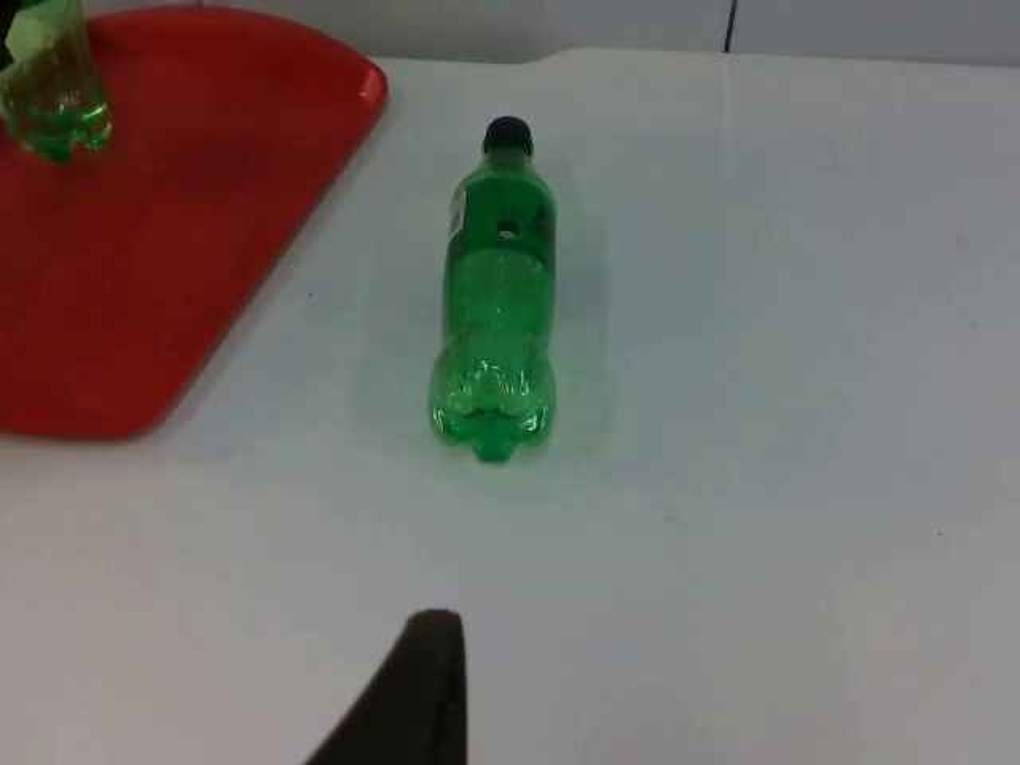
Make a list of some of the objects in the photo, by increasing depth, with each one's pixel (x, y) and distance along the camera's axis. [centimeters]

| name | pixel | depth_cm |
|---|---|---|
| green plastic bottle | [493, 380] | 44.9 |
| green plastic bottle | [53, 94] | 57.3 |
| red tray | [123, 266] | 57.4 |

